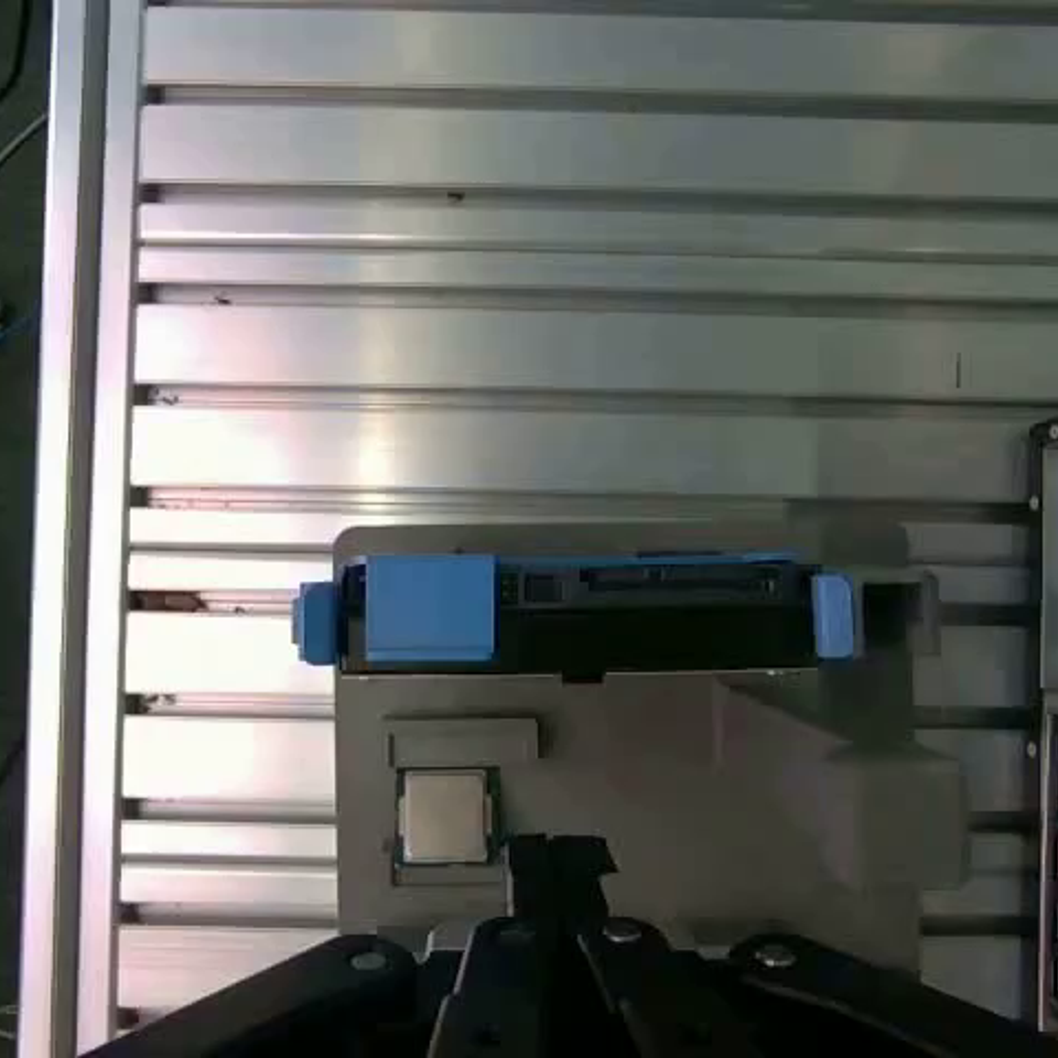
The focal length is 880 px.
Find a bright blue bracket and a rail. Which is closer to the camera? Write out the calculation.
Bright blue bracket: at (430, 611), depth ≈ 17.6 cm
Rail: at (82, 549), depth ≈ 34.1 cm
Depths: 17.6 < 34.1
Answer: bright blue bracket
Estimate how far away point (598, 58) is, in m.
0.344
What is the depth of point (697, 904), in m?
0.322
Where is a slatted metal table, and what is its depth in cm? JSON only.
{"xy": [569, 265], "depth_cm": 34.2}
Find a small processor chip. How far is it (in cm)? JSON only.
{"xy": [444, 818], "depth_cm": 31.5}
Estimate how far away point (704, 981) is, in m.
0.099
